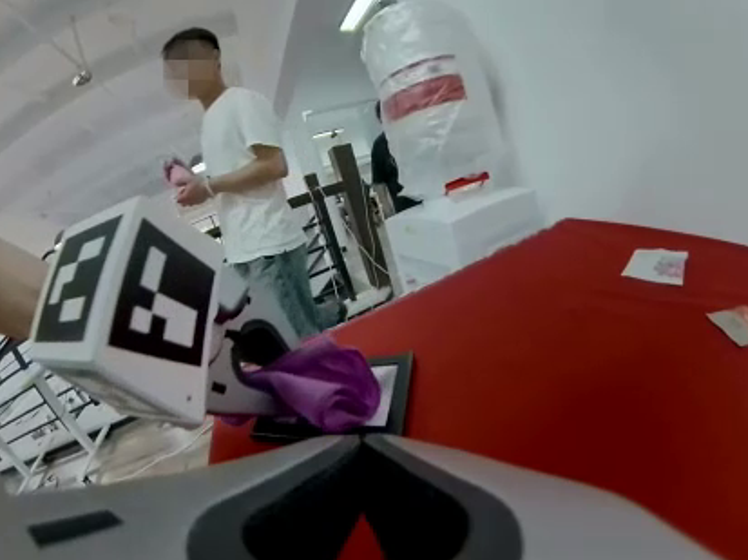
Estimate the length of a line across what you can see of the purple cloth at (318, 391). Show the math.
True span: about 7.7 cm
Endpoints: (285, 409), (368, 365)
Apparent span = sqrt((368 - 285)^2 + (409 - 365)^2) = 94 px
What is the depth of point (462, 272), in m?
0.467
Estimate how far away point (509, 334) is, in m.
0.285
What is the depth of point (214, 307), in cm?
13.0
